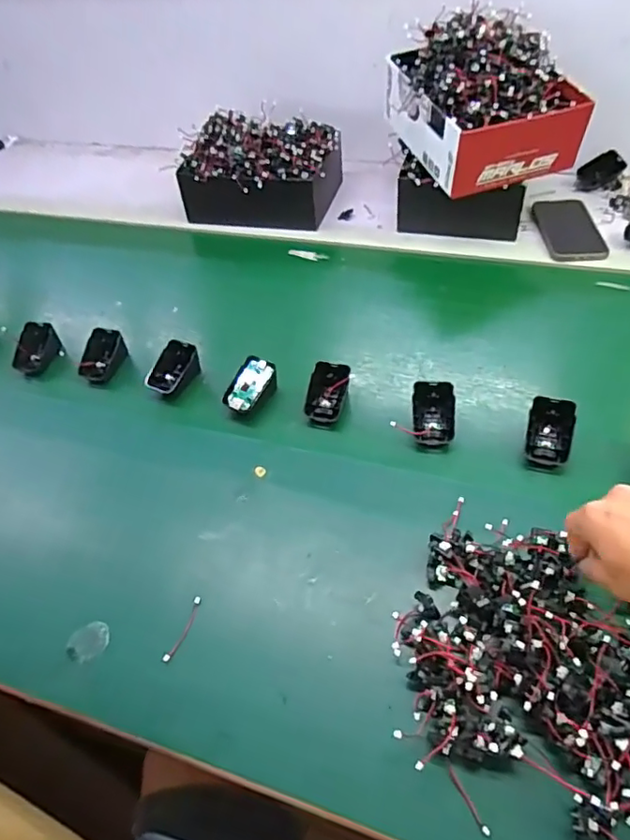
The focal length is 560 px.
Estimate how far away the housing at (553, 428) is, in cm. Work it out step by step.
Edge pixels: (555, 398), (544, 468)
Physical size across the view ≈ 7.2 cm
Size in pixels = √((555 − 544)² + (468 − 398)²) = 71 px
Distance = focal length × physical size / size in pixels = 560 × 7.2 / 71 = 56.8 cm
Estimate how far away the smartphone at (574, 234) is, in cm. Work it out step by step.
Edge pixels: (532, 204), (607, 257)
Physical size across the view ≈ 13.5 cm
Size in pixels = √((607 − 532)² + (257 − 204)²) = 92 px
Distance = focal length × physical size / size in pixels = 560 × 13.5 / 92 = 82.2 cm
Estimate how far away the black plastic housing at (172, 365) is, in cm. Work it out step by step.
Edge pixels: (192, 344), (160, 395)
Physical size across the view ≈ 7.4 cm
Size in pixels = √((192 − 160)² + (395 − 344)²) = 60 px
Distance = focal length × physical size / size in pixels = 560 × 7.4 / 60 = 69.1 cm
